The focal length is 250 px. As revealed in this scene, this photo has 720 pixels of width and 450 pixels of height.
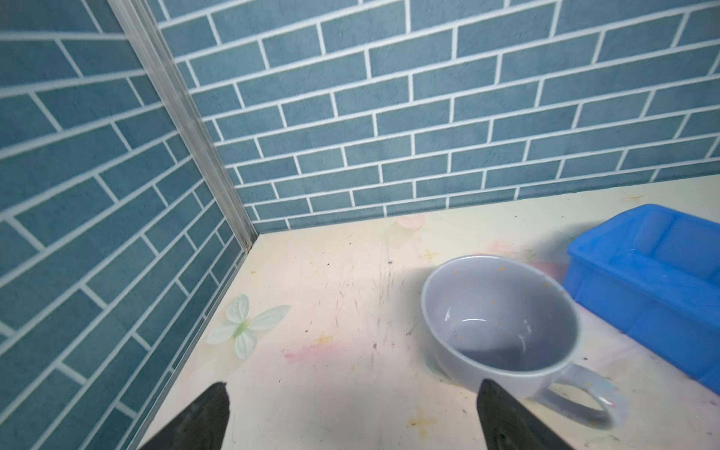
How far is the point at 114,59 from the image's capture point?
333mm

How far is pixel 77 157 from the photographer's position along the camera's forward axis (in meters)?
0.281

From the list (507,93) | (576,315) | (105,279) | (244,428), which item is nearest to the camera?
(576,315)

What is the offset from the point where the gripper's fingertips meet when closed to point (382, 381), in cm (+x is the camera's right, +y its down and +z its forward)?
(3.1, 8.4, 16.1)

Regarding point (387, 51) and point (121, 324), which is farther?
point (387, 51)

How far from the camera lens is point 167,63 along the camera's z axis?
0.391 meters

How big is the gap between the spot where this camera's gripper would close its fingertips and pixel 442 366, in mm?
157

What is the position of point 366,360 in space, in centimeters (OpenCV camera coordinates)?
(1.5, 12.4, 27.5)

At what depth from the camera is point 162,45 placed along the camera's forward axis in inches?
15.13

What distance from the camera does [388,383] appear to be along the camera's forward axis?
25.2 cm

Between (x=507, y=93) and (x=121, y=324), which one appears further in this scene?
(x=507, y=93)

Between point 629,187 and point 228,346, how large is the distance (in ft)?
2.158

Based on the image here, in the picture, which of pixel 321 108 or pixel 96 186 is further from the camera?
pixel 321 108

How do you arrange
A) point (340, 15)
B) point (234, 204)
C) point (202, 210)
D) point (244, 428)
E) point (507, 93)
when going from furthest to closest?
point (234, 204), point (202, 210), point (507, 93), point (340, 15), point (244, 428)

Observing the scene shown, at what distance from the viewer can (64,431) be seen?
0.247 m

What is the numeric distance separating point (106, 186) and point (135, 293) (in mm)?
129

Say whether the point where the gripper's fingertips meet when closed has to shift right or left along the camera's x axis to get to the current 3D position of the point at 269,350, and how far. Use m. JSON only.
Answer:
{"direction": "left", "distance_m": 0.101}

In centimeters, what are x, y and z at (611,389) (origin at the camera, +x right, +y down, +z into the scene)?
(16.3, 8.8, 15.8)

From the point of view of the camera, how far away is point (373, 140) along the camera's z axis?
17.46 inches

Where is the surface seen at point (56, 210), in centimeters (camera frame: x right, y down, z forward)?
(-30.5, -2.8, 25.8)

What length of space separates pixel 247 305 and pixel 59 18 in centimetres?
37.9

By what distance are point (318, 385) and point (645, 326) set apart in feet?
1.019

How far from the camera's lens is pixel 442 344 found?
0.193m

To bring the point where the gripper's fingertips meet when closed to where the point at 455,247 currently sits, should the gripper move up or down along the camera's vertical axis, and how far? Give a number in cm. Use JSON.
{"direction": "up", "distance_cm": 3.7}

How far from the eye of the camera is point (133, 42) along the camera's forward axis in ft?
1.167

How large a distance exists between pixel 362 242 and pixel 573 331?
0.972ft

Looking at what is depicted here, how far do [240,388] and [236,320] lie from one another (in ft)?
0.331
